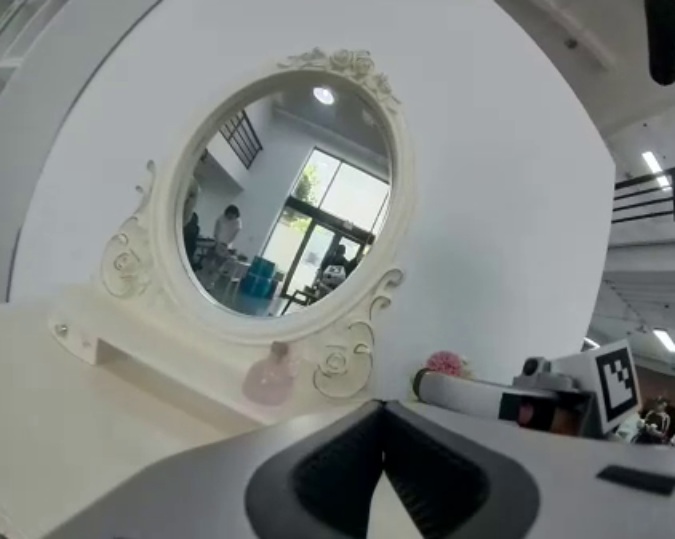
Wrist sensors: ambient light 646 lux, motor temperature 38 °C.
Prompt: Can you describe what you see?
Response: A black gripper is in front of a cream vanity with an ornate oval mirror reflecting people and tall windows, with a pinkish bottle-like object below the mirror and a black-and-white marker off to the right.

Prompt: Between the point at (x=208, y=205) and the container @ (x=272, y=375), what's closest to the camera?
Response: In the comparison between the point at (x=208, y=205) and the container @ (x=272, y=375), the closer to the camera is the container @ (x=272, y=375).

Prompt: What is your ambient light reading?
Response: 646 lux

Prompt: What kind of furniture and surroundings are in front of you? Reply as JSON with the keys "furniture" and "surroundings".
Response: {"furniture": "cream-colored vanity table with an ornate mirror", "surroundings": "large indoor space with a white wall or panel behind the table"}

Prompt: Are the camera and the point at (x=227, y=351) less than 200 mm apart?
Response: no

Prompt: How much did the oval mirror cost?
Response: Can't tell from the image.

